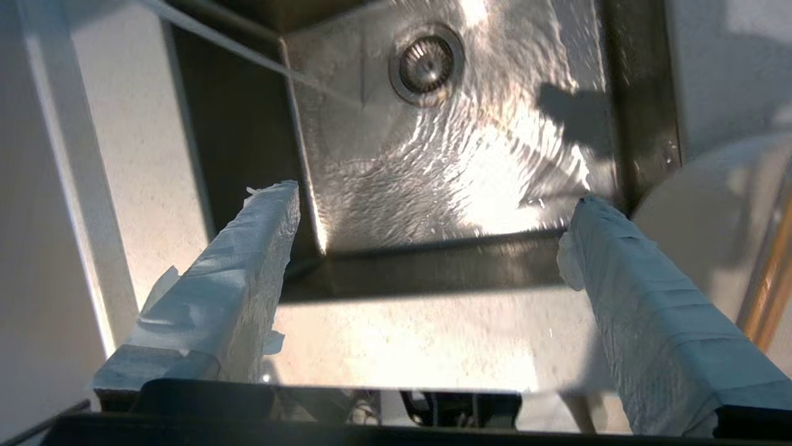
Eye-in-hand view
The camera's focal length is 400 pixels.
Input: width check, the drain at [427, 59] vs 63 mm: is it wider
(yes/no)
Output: Yes
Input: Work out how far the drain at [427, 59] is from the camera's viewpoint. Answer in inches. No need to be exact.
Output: 23 in
